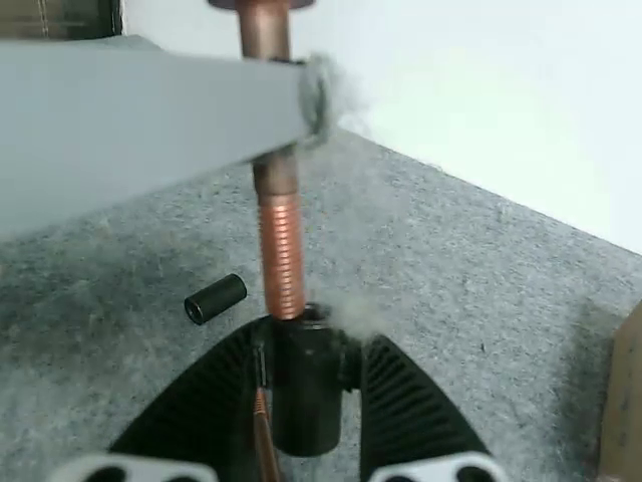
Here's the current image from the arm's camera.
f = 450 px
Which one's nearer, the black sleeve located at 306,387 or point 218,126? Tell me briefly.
point 218,126
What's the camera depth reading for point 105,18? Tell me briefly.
Maybe 66.9 cm.
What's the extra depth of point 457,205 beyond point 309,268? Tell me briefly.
Roughly 11.8 cm farther from the camera.
